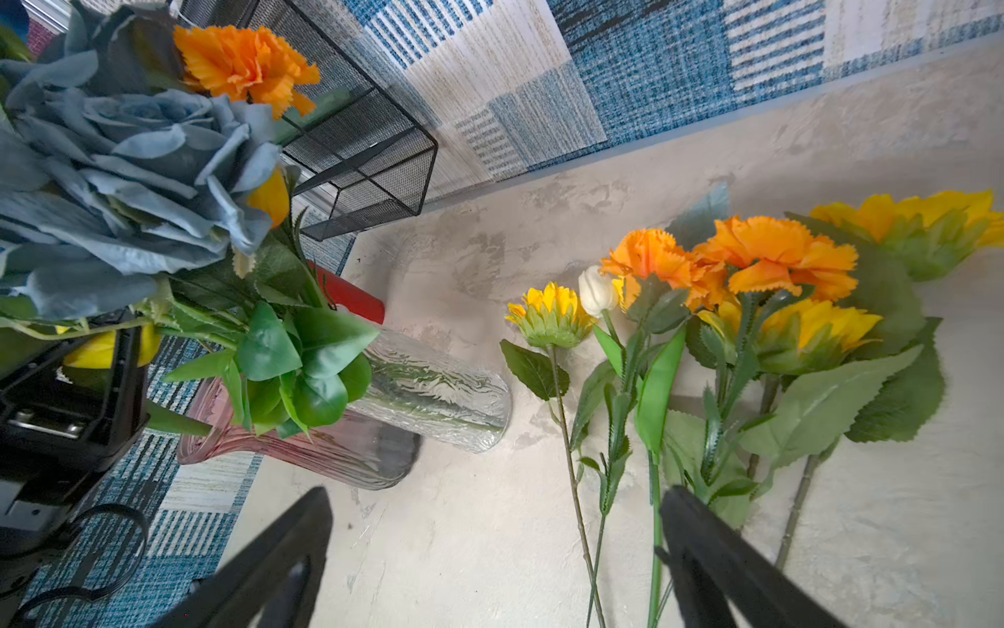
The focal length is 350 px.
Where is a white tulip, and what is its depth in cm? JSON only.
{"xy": [597, 290], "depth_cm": 31.7}
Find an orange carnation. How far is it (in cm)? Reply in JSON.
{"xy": [244, 60], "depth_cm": 19.5}
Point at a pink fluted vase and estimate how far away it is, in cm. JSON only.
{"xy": [304, 451], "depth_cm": 35.5}
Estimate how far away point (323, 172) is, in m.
0.685
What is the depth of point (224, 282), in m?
0.203
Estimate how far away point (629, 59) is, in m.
0.378
